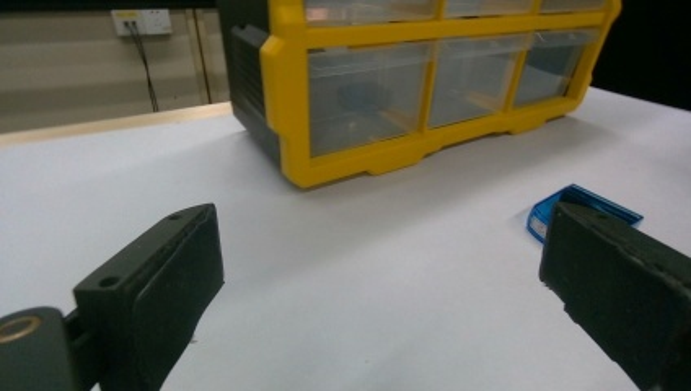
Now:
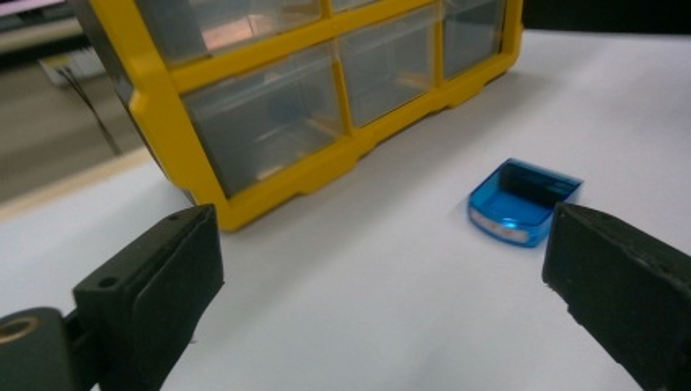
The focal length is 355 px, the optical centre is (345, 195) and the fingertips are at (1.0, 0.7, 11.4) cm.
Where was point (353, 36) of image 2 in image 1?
[453, 42]
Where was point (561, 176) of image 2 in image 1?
[623, 208]
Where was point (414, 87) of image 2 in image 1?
[481, 107]
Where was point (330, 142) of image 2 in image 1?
[401, 134]
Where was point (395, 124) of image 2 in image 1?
[462, 134]
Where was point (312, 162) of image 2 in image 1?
[384, 147]
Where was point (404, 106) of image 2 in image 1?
[473, 120]
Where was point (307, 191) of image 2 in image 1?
[373, 172]
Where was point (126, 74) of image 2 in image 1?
[267, 19]
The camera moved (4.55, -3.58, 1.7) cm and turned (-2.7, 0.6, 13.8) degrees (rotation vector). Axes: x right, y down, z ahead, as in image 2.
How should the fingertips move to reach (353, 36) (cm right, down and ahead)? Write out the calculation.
In image 1: (453, 42)
Lens distortion: small
Corrected for the turn = (453, 42) rotated by (2.7, -0.6, -13.8) degrees = (409, 1)
Parallax in x = 409 - 353 = 56 px
Pixels from centre = 409 - 345 = 64 px
Depth = (focal length * move right - pixels from centre * move ahead) / parallax = (355 * 4.55 - 64 * 1.7) / 56 = (1615.25 - 108.8) / 56 = 1506.45 / 56 = 26.9 cm
Right of the camera = (x - centre x) * depth / focal length = (353 - 345) * 26.9 / 355 = 0.6 cm
Down from the camera = (y - centre y) * depth / focal length = (36 - 195) * 26.9 / 355 = -12.0 cm
From the fingertips = (right, down, depth) - fingertips = (0.6, -12.0, 26.9) - (1.0, 0.7, 11.4) = (-0.4, -12.7, 15.5) cm
Would closing now pinch that exact spot? no
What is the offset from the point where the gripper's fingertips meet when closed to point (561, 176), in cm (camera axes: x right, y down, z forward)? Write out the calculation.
In image 1: (623, 208)
Lens distortion: small
Corrected for the turn = (623, 208) rotated by (2.7, -0.6, -13.8) degrees = (611, 125)
Parallax in y = 125 - 176 = -51 px
Pixels from centre = 125 - 195 = -70 px
Depth = (focal length * move down - pixels from centre * move ahead) / parallax = (355 * (-3.58) - (-70) * 1.7) / (-51) = (-1270.9 - (-119)) / (-51) = -1151.9 / (-51) = 22.6 cm
Right of the camera = (x - centre x) * depth / focal length = (561 - 345) * 22.6 / 355 = 13.8 cm
Down from the camera = (y - centre y) * depth / focal length = (176 - 195) * 22.6 / 355 = -1.2 cm
From the fingertips = (right, down, depth) - fingertips = (13.8, -1.2, 22.6) - (1.0, 0.7, 11.4) = (12.8, -1.9, 11.2) cm
Would closing now pinch that exact spot? no
